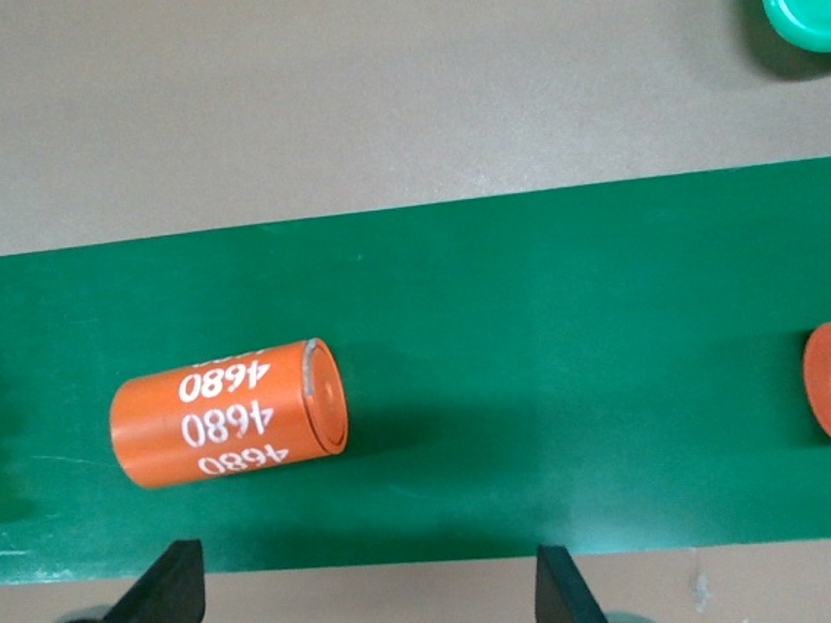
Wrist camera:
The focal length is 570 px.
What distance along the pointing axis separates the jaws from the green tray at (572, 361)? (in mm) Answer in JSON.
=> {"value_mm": 68}
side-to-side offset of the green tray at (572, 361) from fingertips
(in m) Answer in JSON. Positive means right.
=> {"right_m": 0.076}
